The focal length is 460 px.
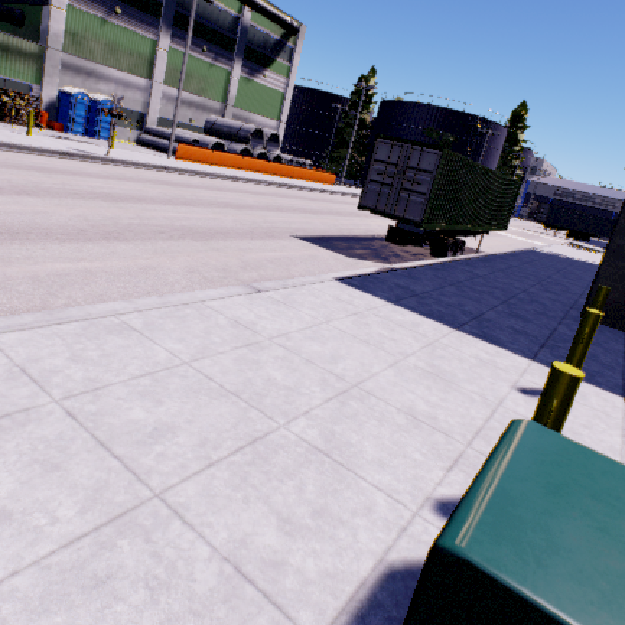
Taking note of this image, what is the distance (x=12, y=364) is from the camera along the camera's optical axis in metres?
3.95

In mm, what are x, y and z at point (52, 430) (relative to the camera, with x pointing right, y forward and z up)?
(-1799, 3341, -797)

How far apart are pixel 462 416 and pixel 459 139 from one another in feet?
197

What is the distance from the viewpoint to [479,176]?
16.2m

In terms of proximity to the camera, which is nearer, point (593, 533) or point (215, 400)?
point (593, 533)

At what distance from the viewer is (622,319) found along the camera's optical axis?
1091 centimetres

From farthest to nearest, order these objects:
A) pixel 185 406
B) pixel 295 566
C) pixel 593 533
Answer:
1. pixel 185 406
2. pixel 295 566
3. pixel 593 533

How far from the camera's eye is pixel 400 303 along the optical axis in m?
8.62

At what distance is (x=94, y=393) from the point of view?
3.85 meters

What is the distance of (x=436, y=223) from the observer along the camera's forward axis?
14.4 meters

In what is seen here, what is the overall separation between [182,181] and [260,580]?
20.6 metres

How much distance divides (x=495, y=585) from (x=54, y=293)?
20.0 feet

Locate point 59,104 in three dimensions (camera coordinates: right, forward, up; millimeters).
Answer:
(-16849, 29628, 13965)

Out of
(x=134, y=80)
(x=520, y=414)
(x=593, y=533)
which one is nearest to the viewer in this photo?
(x=593, y=533)

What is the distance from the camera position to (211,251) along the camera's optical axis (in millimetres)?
10029

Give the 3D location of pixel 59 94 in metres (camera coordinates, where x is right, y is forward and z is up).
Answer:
(-16.76, 29.40, 14.56)

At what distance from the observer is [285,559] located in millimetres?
2828

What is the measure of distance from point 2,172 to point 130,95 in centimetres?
2497

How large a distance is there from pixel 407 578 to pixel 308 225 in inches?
584

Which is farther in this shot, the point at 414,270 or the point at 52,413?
the point at 414,270

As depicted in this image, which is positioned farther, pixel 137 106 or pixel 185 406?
pixel 137 106

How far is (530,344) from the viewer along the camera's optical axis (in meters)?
8.12

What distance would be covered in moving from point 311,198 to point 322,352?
2355cm
